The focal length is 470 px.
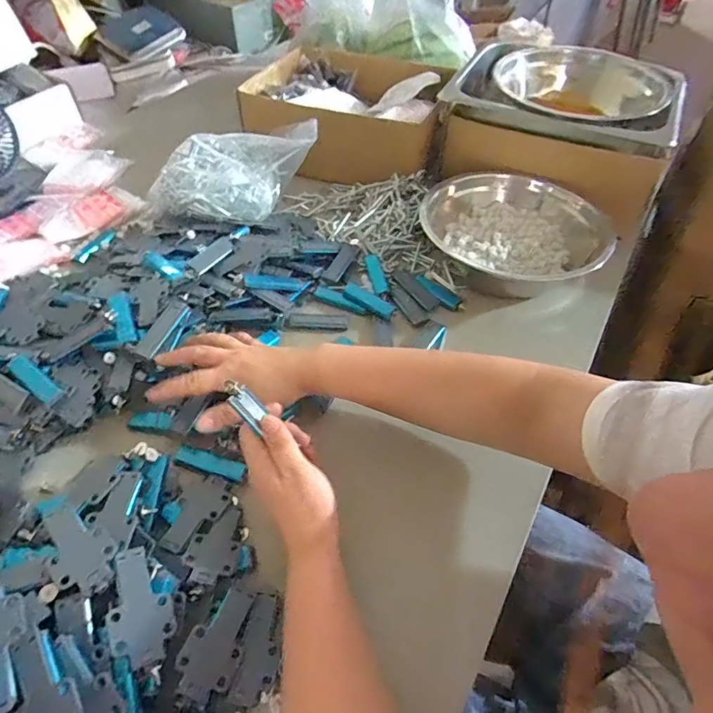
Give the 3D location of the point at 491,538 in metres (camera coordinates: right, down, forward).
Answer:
(0.129, 0.174, 0.451)

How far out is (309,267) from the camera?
25.53 inches

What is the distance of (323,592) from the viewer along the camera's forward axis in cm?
34.8

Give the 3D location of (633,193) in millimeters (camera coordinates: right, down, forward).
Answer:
(416, -245, 709)

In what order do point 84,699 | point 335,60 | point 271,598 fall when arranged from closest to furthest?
point 84,699, point 271,598, point 335,60

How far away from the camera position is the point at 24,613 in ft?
1.050

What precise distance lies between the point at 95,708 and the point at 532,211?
750 mm

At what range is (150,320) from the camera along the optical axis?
528mm

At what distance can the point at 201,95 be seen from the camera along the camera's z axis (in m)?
1.105

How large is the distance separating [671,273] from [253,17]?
1.272 m

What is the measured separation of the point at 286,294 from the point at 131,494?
12.13 inches

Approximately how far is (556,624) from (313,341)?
0.415m

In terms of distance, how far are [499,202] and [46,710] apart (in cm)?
75.4

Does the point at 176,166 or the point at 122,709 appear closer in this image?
the point at 122,709

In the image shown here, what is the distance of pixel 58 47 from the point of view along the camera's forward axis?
106.5cm

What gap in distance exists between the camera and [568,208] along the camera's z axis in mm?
681

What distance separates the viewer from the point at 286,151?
72.0cm

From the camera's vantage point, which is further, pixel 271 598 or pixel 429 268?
pixel 429 268

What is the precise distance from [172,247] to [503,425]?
0.499 m

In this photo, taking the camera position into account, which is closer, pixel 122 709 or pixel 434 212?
pixel 122 709

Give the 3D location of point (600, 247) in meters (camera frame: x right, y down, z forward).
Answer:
(0.346, -0.155, 0.671)

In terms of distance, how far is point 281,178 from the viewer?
29.75 inches

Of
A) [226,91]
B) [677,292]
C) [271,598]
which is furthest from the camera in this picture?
[226,91]
